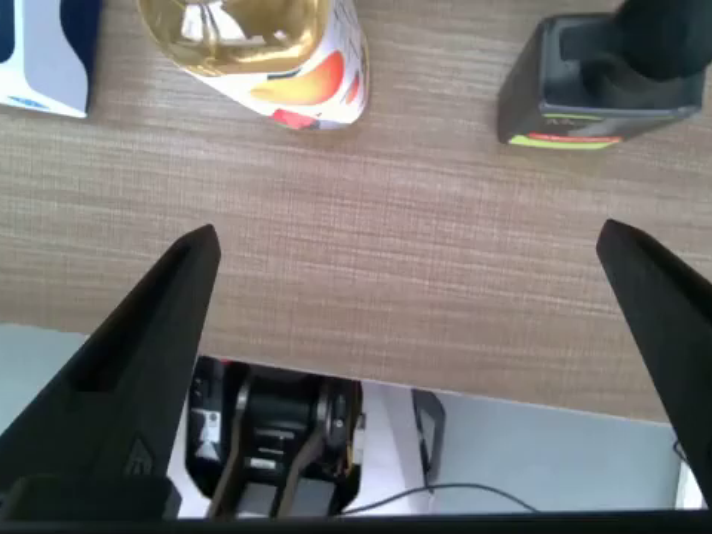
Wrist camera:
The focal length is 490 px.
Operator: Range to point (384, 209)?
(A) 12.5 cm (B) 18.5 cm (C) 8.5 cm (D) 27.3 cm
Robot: D
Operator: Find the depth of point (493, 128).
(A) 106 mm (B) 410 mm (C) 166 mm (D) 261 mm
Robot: D
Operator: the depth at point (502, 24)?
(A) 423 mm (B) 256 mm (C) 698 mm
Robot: B
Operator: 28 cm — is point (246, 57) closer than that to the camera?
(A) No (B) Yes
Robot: B
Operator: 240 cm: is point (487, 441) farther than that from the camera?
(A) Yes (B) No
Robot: B
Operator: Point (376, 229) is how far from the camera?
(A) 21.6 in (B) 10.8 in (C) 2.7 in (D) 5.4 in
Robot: B
